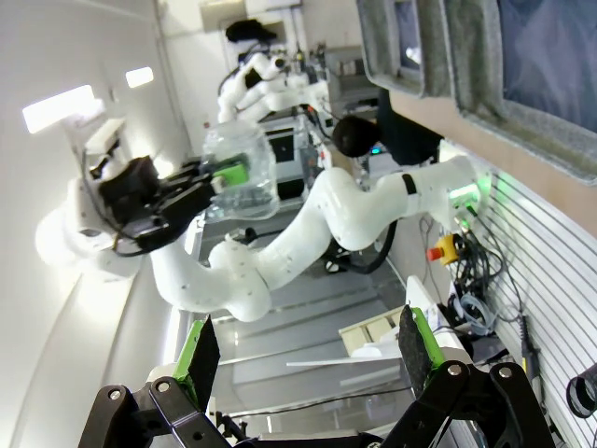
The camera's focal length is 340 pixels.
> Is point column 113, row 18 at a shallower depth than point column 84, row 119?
no
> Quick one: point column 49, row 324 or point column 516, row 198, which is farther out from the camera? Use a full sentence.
Of point column 516, row 198 and point column 49, row 324, the one farther from the camera is point column 49, row 324.
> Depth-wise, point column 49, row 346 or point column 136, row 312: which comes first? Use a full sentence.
Depth-wise, of point column 49, row 346 and point column 136, row 312, the nearer is point column 49, row 346.
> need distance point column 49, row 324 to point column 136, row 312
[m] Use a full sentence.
The distance from point column 49, row 324 to point column 136, row 312 is 1.02 m.
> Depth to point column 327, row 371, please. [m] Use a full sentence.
Point column 327, row 371 appears at a camera distance of 3.21 m.
